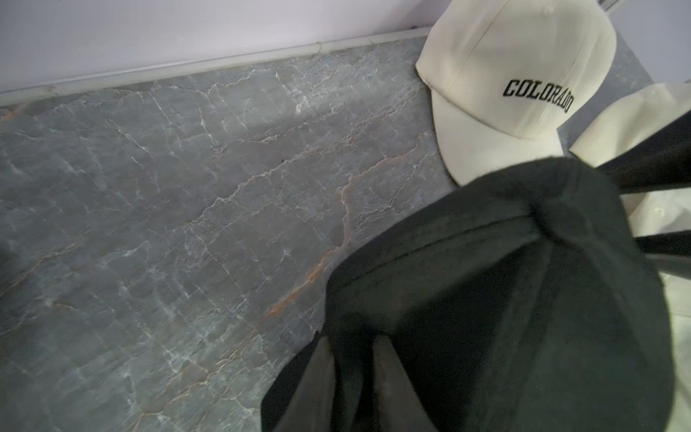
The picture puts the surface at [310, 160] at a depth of 20.9 centimeters.
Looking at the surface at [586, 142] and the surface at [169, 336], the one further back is the surface at [586, 142].
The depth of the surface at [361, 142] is 22.8 centimeters.
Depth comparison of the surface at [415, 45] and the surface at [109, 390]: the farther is the surface at [415, 45].
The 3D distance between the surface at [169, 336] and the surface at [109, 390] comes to 3.6 centimeters.
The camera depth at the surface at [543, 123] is 24.8 centimeters.
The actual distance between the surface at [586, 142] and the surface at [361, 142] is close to 28.8 centimeters.
